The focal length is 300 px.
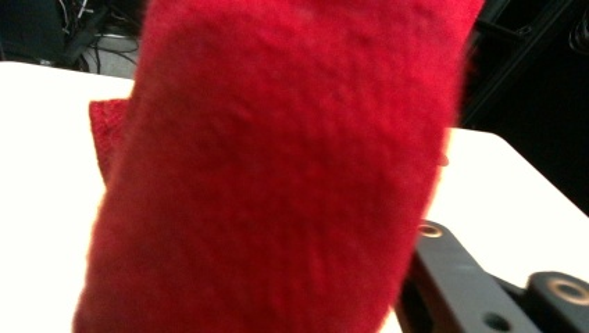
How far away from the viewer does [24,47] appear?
3.654 ft

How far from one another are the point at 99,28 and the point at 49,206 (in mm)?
1685

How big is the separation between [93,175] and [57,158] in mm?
32

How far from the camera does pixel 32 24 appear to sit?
108.1 cm

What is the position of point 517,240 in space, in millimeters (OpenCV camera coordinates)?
(280, 92, 375)

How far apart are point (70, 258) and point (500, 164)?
598mm

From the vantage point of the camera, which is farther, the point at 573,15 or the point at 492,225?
the point at 573,15

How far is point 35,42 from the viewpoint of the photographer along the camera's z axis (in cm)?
112.0

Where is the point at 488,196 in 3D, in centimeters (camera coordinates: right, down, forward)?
(27.6, 4.0, 42.7)

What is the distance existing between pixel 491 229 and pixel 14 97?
532mm

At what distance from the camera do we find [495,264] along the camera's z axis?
329 mm

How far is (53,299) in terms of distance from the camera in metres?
0.178

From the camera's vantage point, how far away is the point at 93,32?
4.679 ft

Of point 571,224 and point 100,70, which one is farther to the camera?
point 100,70

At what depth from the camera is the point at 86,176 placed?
0.241 metres

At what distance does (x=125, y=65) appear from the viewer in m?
1.425

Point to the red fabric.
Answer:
(278, 167)

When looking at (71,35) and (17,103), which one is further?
(71,35)
